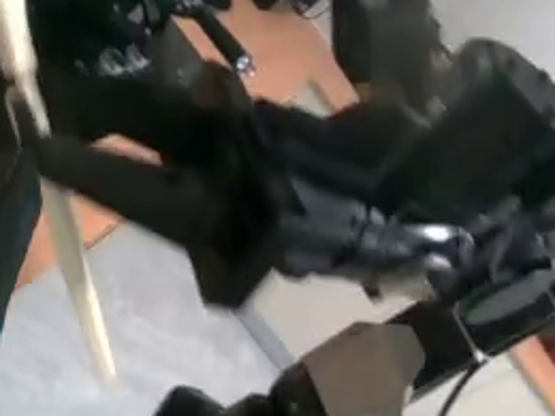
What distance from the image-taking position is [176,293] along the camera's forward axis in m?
2.31

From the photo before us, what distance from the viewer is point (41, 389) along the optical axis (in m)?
1.66

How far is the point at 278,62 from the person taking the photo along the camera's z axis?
5.614ft

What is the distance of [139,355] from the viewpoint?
2.02 m

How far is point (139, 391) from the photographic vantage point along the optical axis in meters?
1.94

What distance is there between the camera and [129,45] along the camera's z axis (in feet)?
3.33

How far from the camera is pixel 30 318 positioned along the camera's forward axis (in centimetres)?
172.5

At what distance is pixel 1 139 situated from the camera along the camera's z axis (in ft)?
2.29

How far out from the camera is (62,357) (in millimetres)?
1765
